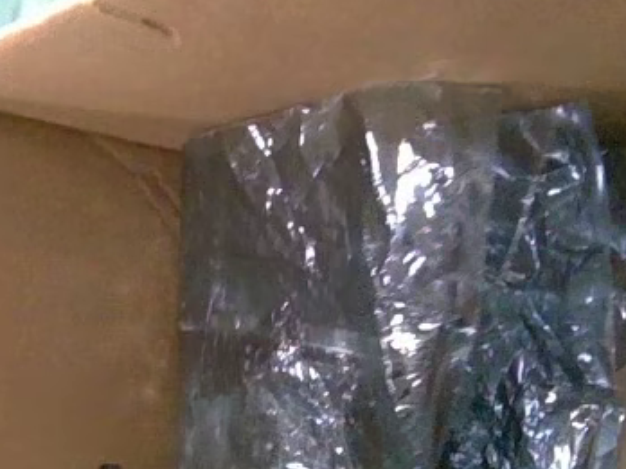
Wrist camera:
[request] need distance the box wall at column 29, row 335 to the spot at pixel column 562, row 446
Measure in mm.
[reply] I get 173 mm.
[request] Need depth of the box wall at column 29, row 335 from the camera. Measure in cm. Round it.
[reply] 24 cm.
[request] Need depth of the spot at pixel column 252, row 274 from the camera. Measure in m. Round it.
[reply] The camera is 0.24 m from the spot at pixel column 252, row 274.
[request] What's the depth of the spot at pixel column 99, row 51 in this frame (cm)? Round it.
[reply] 17 cm.
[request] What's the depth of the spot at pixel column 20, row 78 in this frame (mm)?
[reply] 198 mm, roughly.
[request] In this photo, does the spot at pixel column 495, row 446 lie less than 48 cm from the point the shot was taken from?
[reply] Yes
